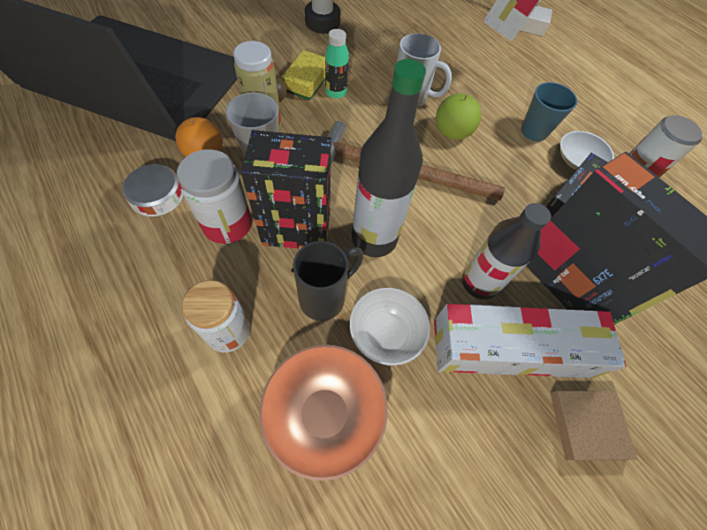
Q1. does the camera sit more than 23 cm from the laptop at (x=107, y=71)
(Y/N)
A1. Y

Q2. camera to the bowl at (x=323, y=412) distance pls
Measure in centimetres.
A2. About 49.6 cm

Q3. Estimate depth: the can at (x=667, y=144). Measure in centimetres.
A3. About 61.7 cm

